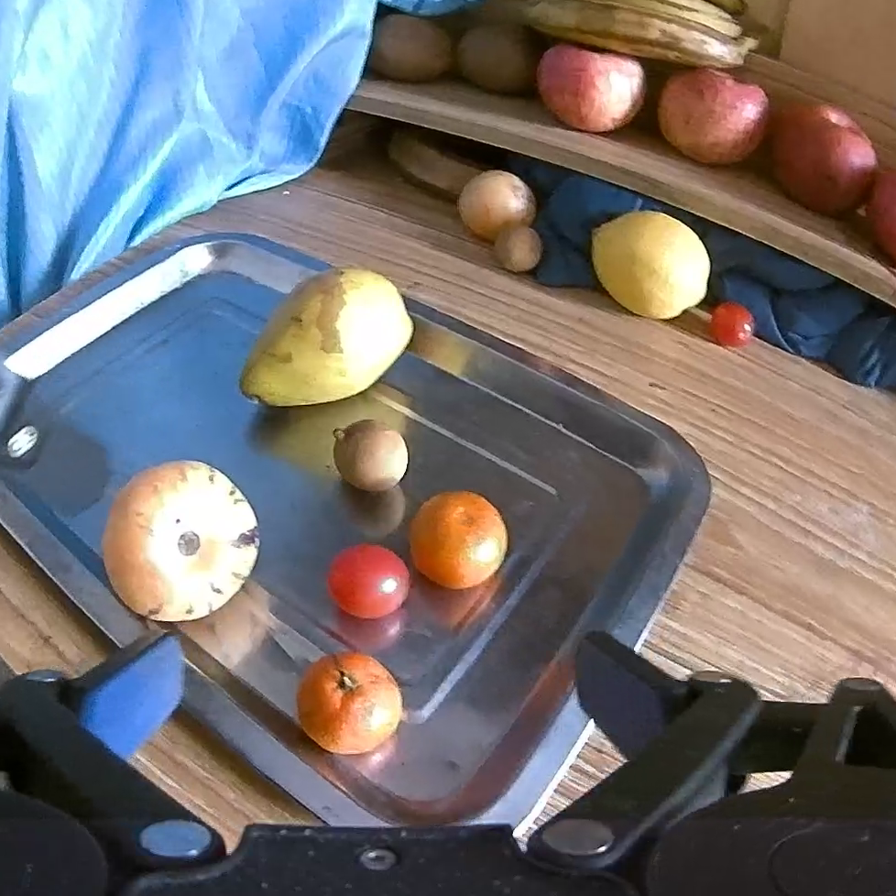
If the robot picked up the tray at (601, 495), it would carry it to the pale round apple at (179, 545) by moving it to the left in the frame.
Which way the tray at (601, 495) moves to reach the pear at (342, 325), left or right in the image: left.
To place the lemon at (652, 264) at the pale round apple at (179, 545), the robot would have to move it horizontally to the left in the image.
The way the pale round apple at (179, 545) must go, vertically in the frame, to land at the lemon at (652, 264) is up.
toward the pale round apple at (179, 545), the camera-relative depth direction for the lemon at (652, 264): closer
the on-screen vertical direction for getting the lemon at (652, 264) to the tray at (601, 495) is down
